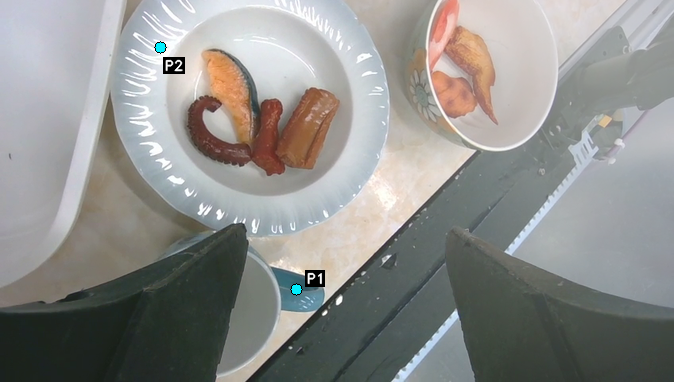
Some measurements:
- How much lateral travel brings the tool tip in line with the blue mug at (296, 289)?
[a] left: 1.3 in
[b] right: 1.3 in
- a
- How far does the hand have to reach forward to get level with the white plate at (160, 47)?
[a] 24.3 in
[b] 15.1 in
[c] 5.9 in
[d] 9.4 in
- c
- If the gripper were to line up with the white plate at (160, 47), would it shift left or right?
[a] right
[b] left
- b
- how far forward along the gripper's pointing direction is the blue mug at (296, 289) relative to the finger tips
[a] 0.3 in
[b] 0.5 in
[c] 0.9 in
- c
